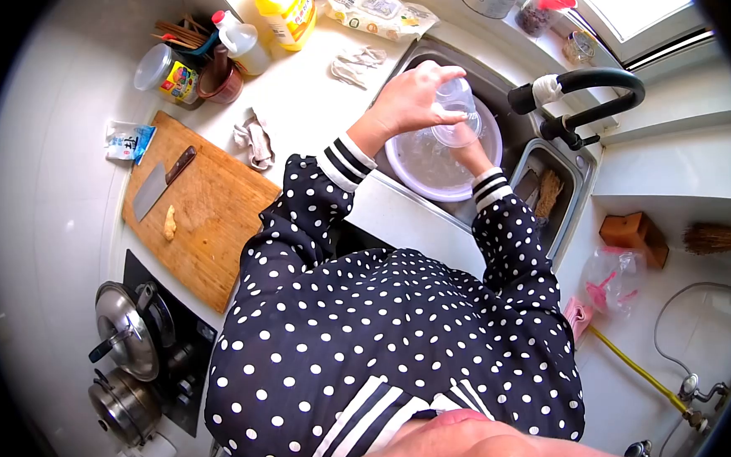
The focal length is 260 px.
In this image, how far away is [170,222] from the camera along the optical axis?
0.50 metres

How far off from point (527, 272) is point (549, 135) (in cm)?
44.0

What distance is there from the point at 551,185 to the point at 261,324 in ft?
2.53

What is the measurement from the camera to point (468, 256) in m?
0.55

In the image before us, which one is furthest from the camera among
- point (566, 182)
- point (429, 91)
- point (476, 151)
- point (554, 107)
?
point (566, 182)

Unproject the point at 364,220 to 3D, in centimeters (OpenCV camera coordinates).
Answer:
(-0.3, -1.6, 54.2)

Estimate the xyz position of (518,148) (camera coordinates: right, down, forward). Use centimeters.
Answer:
(46.1, -24.8, 64.9)

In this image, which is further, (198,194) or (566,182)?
(566,182)

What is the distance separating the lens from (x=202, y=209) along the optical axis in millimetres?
508

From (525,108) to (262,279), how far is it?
1.470 feet

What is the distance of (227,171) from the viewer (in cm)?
50.0

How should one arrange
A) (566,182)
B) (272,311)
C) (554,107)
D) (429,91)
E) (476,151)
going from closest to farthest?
(272,311) < (429,91) < (476,151) < (554,107) < (566,182)

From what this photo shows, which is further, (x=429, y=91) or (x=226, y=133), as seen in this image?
(x=226, y=133)

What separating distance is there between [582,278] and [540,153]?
38.6cm

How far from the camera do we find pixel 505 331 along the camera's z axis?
10.20 inches

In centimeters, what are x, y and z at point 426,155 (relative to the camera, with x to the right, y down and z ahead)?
(16.3, -19.7, 65.5)

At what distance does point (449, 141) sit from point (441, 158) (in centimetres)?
25.9

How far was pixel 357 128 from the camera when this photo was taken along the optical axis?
27.0 centimetres

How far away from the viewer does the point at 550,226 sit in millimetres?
601

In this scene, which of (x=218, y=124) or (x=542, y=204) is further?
(x=542, y=204)

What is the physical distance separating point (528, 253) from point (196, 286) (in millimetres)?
697

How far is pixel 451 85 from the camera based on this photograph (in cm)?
28.8

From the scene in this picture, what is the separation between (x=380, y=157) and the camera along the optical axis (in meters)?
0.73
